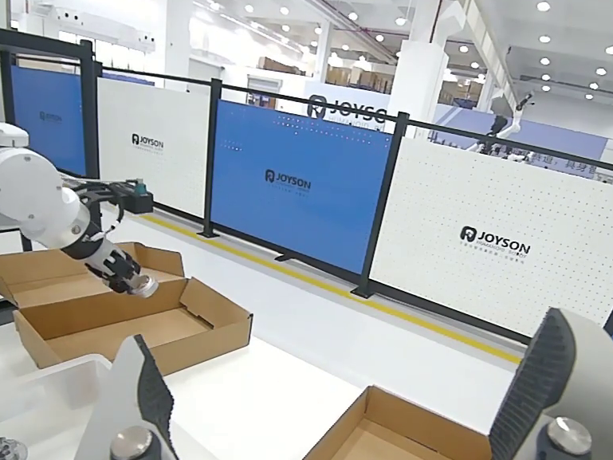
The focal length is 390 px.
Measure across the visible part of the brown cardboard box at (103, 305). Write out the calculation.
Physical size ≈ 44.2 cm
Edge pixels: (11, 300), (250, 314)
Size in the image = √((250 − 11)² + (314 − 300)²) = 239 px
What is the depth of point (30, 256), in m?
0.75
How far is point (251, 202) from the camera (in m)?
1.88
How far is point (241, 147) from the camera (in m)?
1.82
